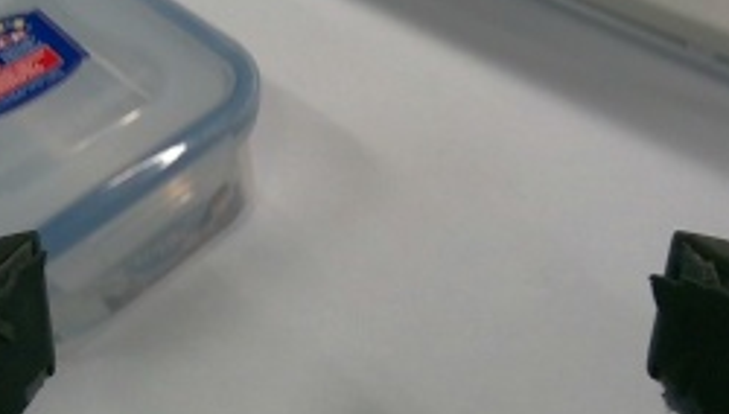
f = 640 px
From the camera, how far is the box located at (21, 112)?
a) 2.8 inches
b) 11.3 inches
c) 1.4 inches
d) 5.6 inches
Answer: d
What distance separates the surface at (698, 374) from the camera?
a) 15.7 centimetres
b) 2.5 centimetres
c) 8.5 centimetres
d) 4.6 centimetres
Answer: c
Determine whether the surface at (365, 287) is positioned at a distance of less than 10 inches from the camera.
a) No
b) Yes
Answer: b
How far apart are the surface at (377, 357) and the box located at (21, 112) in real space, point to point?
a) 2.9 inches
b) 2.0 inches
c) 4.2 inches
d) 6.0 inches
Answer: c
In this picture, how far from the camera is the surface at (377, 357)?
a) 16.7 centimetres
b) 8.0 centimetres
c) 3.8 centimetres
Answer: a
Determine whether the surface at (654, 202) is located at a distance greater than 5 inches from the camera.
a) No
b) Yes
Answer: b
